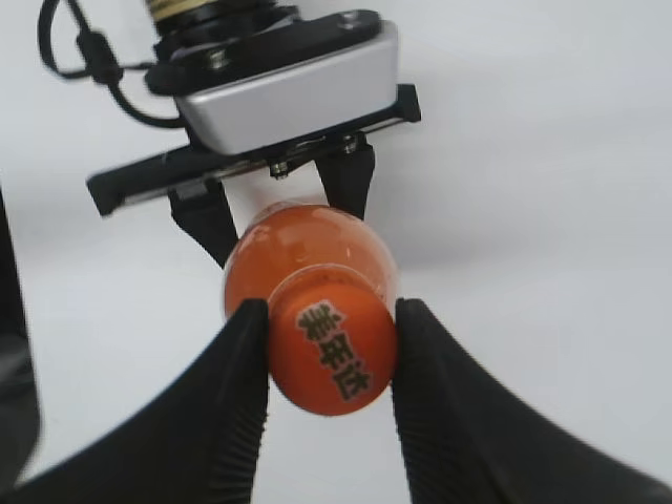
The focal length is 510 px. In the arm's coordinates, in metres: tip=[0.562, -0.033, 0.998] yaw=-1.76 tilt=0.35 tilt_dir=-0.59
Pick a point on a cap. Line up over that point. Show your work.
Cap: pixel (333, 356)
Where the gripper would land: (333, 340)
Gap right in the image ≈ -0.002 m
Gap up in the image ≈ 0.001 m
Image right, in the arm's axes = (cos(yaw), sin(yaw)) = (cos(-1.76), sin(-1.76)) = (-0.188, -0.982)
Image up, in the arm's axes = (-sin(yaw), cos(yaw)) = (0.982, -0.188)
Move = gap right × image right + gap up × image up = -0.002 × (-0.188, -0.982) + 0.001 × (0.982, -0.188) = (0.001, 0.002) m
Goal = tip + move = (0.562, -0.033) + (0.001, 0.002) = (0.563, -0.031) m
Length of the move = √(0.001² + 0.002²) = 0.002 m
Lined up before moving (within 0.02 m)? 0.002 < 0.02, so yes
